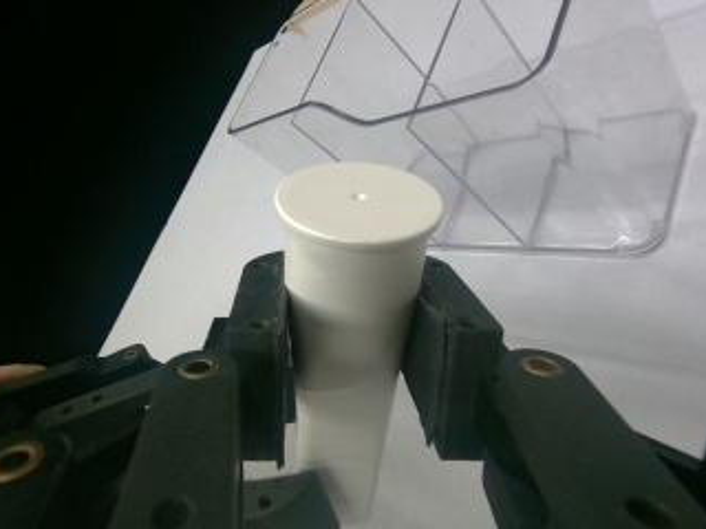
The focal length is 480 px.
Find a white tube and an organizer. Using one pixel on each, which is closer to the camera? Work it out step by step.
White tube: pixel (358, 210), depth ≈ 7.8 cm
Organizer: pixel (510, 98), depth ≈ 11.0 cm
Depths: 7.8 < 11.0
Answer: white tube
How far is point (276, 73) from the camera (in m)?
0.205
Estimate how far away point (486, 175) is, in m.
0.146
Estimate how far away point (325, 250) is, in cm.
7.3
